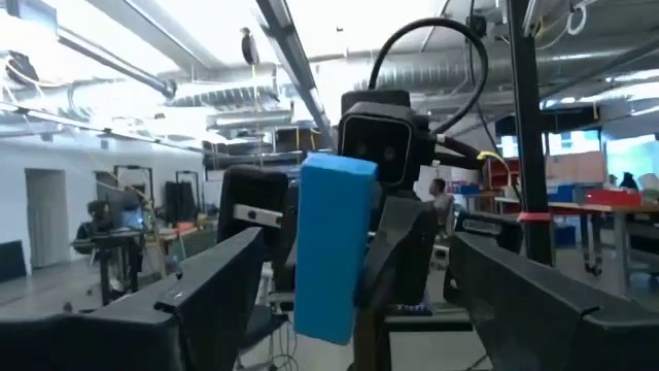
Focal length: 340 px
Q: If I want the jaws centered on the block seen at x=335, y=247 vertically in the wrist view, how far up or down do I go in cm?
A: 0.5 cm down.
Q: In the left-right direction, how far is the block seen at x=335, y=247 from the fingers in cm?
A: 0.9 cm to the left.
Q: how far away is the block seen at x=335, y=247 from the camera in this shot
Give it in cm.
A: 11.9 cm.
